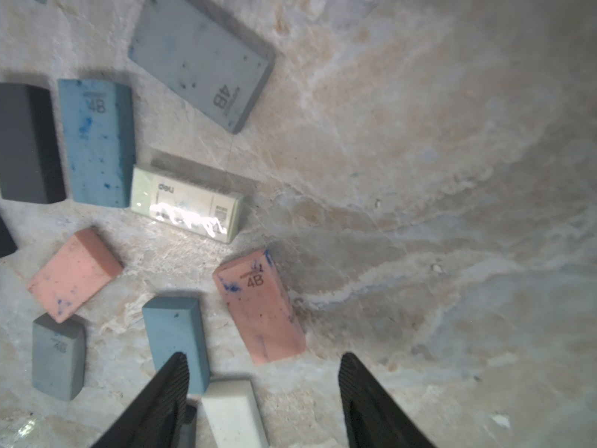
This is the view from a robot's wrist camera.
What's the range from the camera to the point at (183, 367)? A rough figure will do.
Estimated at 3 in.
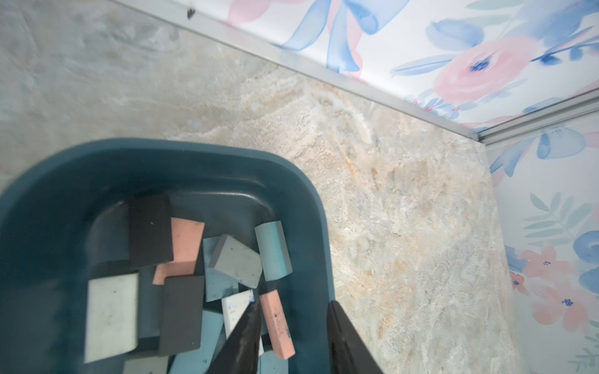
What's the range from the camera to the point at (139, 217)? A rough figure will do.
Estimated at 6 in.
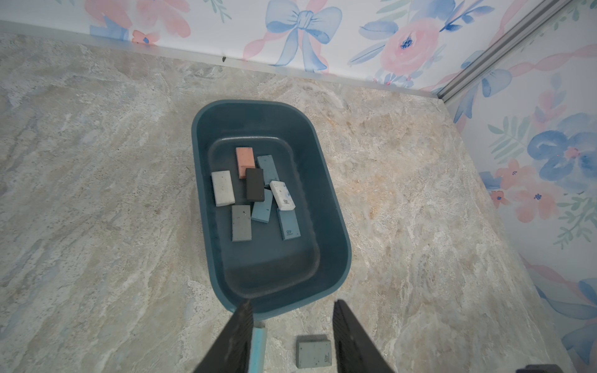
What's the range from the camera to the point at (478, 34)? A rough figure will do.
Estimated at 19 in.
